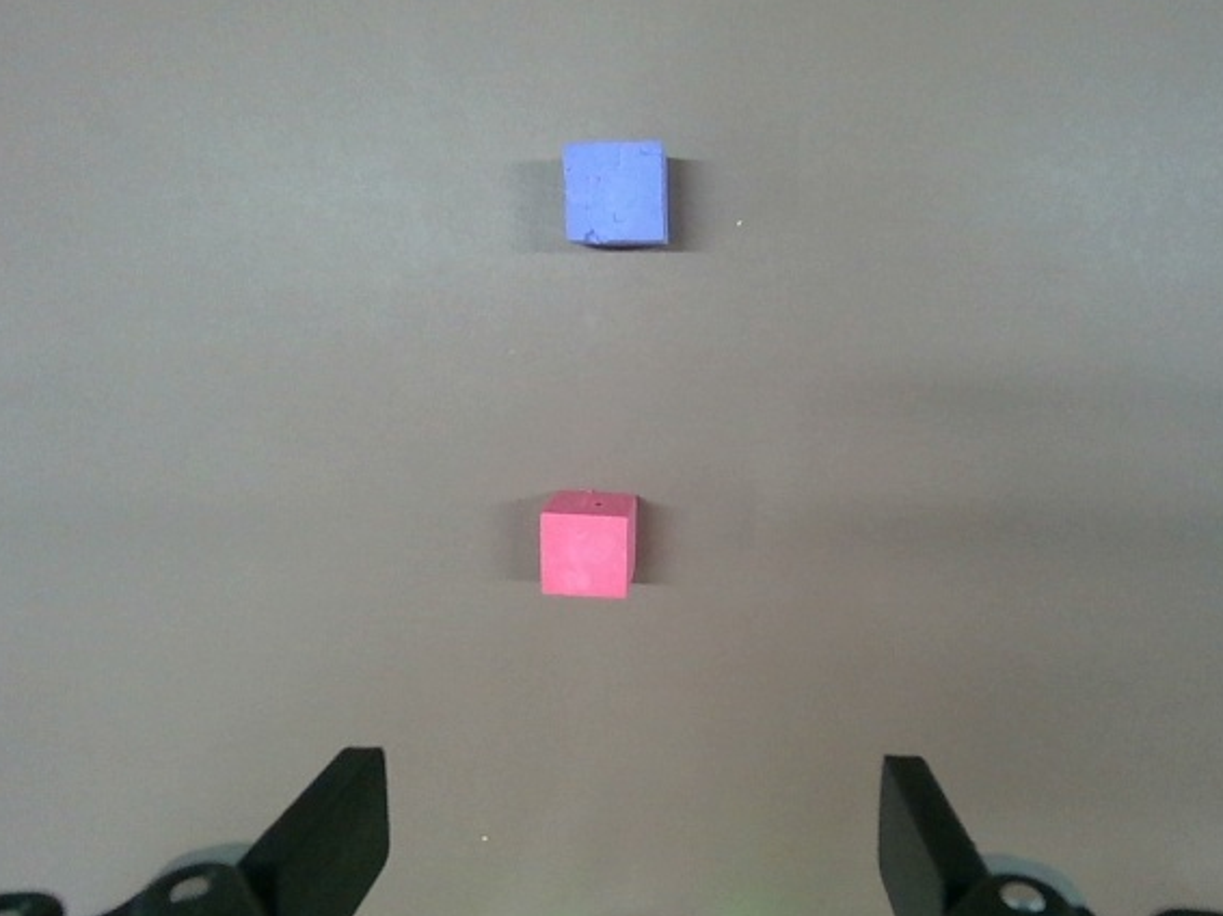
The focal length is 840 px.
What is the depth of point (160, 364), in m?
0.611
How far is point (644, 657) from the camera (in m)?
0.653
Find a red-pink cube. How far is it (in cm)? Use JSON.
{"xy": [588, 545], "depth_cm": 57.2}
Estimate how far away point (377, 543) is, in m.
0.638
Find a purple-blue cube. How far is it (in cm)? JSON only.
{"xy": [616, 191], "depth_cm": 51.8}
